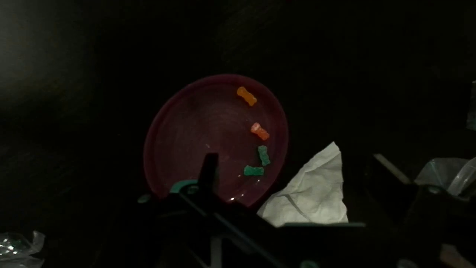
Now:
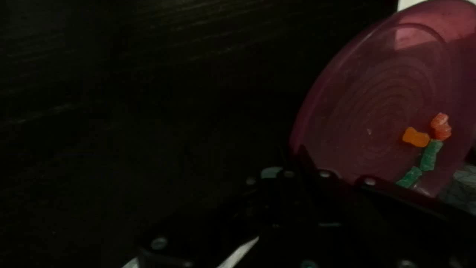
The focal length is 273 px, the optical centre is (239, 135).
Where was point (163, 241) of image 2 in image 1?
on the gripper
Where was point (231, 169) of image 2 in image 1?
[310, 125]
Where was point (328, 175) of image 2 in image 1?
on the gripper
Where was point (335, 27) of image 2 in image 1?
out of view
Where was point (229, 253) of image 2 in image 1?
on the gripper
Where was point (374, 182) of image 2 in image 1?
on the gripper
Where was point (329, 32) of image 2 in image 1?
out of view
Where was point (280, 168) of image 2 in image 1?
on the gripper
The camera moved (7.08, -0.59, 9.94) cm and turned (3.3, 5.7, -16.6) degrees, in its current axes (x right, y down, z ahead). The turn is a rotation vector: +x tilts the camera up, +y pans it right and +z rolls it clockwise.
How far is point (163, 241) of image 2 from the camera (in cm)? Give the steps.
Same point in image 1: it moves with the camera, so can't triangulate
Depth: about 8.5 cm
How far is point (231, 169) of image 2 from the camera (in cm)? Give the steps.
Same point in image 1: (310, 125)
Lens distortion: small
Without the rotation = (310, 125) rotated by (-3.3, -5.7, 16.6) degrees = (280, 157)
Parallax in x = 280 - 231 = 49 px
Pixels from centre = 280 - 239 = 41 px
Depth = (focal length * move right - pixels from centre * move ahead) / parallax = (273 * 7.08 - 41 * 9.94) / 49 = (1932.84 - 407.54) / 49 = 1525.3 / 49 = 31.1 cm
